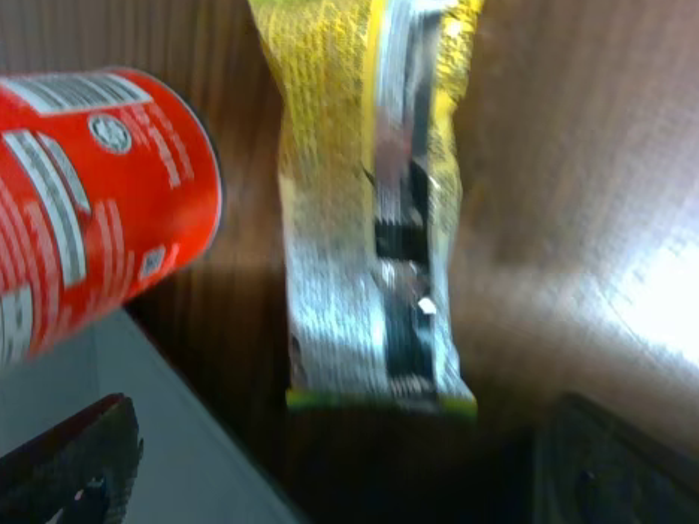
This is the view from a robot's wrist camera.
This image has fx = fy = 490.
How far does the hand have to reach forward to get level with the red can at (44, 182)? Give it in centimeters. Around 2.1 cm
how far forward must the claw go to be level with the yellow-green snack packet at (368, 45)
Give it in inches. Around 1.3 in
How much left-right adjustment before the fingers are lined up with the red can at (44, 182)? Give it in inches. Left: 2.3 in
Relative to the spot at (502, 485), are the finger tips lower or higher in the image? Higher
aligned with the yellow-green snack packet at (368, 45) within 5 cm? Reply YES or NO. NO
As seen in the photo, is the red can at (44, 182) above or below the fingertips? Above
